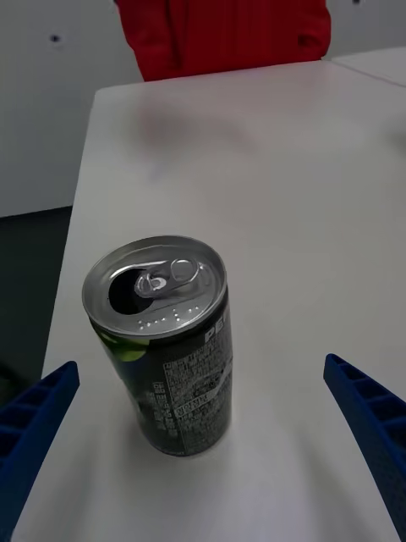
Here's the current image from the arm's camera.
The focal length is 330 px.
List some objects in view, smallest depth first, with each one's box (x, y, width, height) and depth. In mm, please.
black soda can: [82, 236, 151, 220], 112 mm
red jacket: [117, 0, 214, 80], 755 mm

